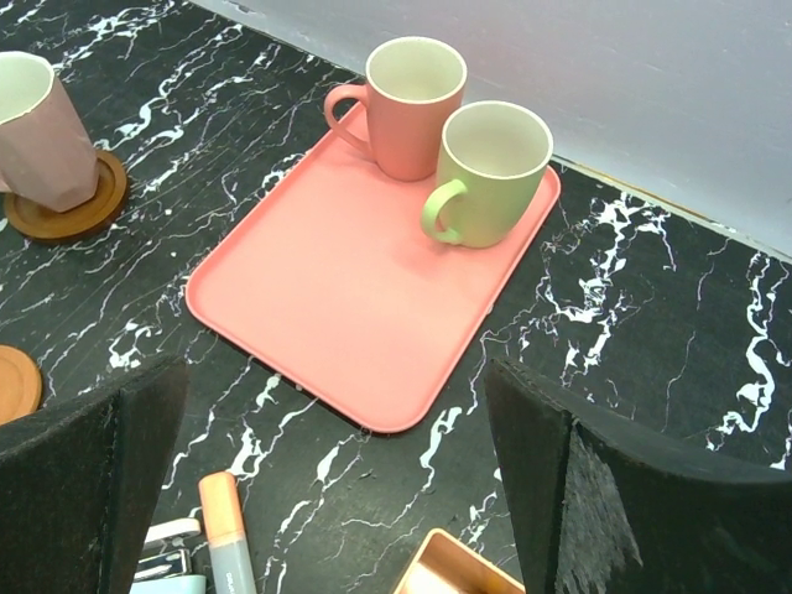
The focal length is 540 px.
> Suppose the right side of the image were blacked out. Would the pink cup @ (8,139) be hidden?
no
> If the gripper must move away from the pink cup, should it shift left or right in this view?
right
